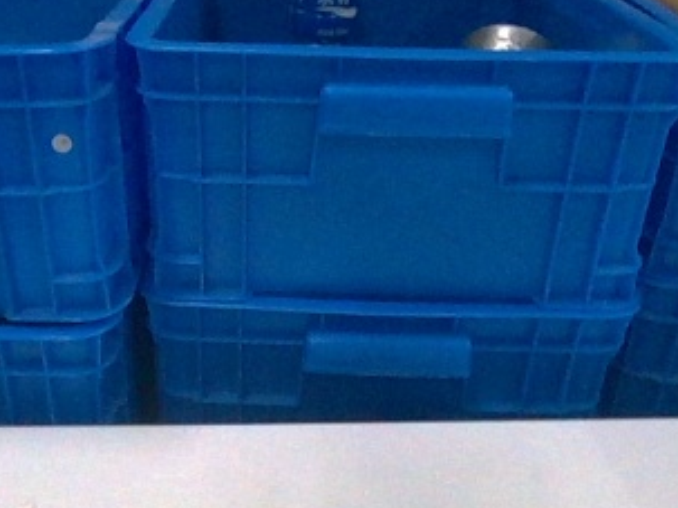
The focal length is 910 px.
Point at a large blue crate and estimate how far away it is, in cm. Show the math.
Pixel: (406, 164)
Edges: (149, 115), (670, 125)
Size in the image = sqrt((670 - 149)^2 + (125 - 115)^2) = 521 px
True size ≈ 29.3 cm
Depth = focal length * true size / size in the image = 910 * 29.3 / 521 = 51.2 cm
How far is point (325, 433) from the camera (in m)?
0.535
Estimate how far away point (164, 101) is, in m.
0.501
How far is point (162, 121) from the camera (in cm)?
50.9
